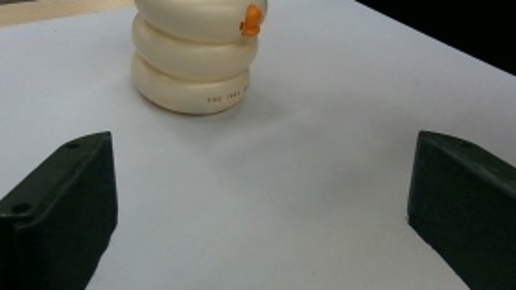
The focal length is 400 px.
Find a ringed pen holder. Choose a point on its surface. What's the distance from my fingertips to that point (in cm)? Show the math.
Where the fingertips would meet: at (266, 152), depth ≈ 11.4 cm
Ringed pen holder: at (196, 24), depth ≈ 27.2 cm
Ahead = object depth − fingertip depth = 27.2 − 11.4 = 15.8 cm
Right of the fingertips ≈ -3.4 cm
Down from the fingertips ≈ -7.6 cm
Straight-line distance = √(ahead² + right² + down²) = √(15.8² + (-3.4)² + (-7.6)²) = 17.9 cm
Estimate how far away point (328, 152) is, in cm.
32.2
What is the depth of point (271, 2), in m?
0.571
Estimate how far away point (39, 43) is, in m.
0.376
